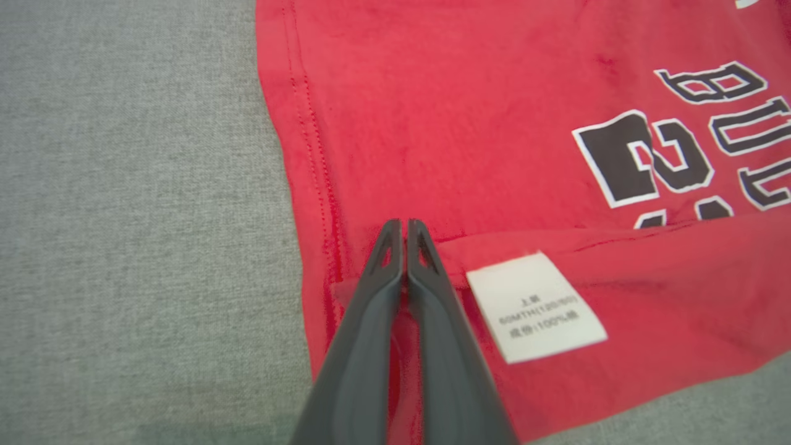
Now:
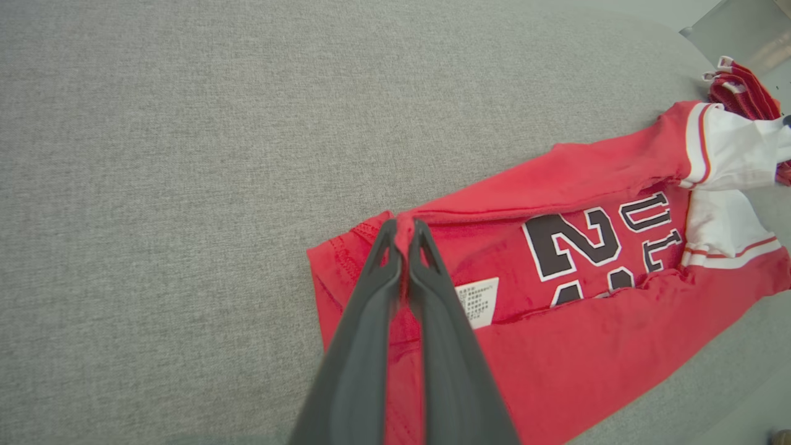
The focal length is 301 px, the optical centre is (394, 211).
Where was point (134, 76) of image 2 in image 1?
[162, 106]
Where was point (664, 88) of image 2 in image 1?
out of view
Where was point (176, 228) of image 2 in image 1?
[224, 352]
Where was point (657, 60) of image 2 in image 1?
out of view
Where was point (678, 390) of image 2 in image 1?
out of view
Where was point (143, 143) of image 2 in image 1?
[175, 213]
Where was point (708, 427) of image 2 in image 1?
out of view
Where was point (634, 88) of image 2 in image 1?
out of view
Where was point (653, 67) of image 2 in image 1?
out of view
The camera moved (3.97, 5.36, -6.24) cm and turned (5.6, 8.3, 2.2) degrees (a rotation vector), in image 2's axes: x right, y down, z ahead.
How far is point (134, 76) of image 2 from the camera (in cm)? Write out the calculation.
In image 1: (162, 106)
Lens distortion: too large to triangulate
Depth by eye: about 17.8 cm
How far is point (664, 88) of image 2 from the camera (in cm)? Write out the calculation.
In image 1: out of view, so can't triangulate
Depth by eye: about 34.8 cm
